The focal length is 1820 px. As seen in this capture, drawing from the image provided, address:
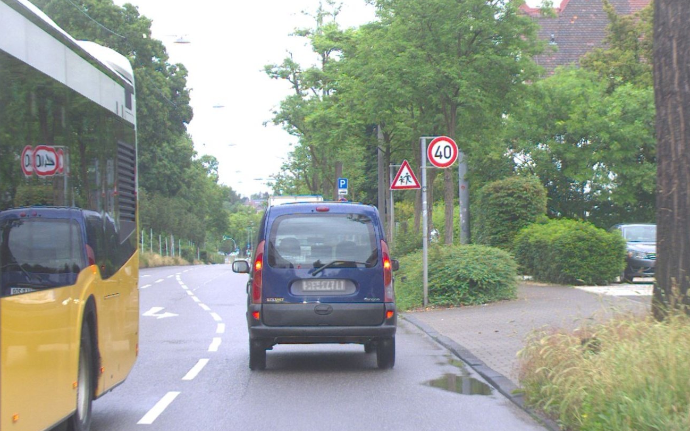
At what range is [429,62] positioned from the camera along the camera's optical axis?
36046 mm

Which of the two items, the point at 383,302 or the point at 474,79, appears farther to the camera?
the point at 474,79

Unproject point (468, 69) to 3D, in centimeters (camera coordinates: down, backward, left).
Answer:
(-281, -3545, -239)

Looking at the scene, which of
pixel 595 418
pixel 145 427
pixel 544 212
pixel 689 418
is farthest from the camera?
pixel 544 212

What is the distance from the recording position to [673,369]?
11.9 metres

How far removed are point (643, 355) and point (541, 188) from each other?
134 ft

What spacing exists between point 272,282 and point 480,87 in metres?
16.7

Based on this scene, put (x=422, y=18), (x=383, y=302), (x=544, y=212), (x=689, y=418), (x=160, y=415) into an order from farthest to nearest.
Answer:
(x=544, y=212)
(x=422, y=18)
(x=383, y=302)
(x=160, y=415)
(x=689, y=418)

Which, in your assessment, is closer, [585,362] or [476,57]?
[585,362]

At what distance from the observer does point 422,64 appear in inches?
1419

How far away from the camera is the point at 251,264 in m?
21.5

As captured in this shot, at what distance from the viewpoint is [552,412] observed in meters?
14.7

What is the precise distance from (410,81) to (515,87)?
2234mm

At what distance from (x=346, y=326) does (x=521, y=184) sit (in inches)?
1358

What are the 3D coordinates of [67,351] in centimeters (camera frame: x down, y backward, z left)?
(82, -1112, 169)

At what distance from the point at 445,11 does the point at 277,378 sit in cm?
1856

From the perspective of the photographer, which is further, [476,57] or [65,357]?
[476,57]

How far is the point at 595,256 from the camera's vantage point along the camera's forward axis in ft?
133

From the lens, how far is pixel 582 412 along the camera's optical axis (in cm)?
1298

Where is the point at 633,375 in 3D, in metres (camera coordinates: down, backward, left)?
(1.10, -12.48, -1.99)

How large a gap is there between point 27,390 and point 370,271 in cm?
933

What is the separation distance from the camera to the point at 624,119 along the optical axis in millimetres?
56688

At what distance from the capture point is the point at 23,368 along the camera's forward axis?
965cm
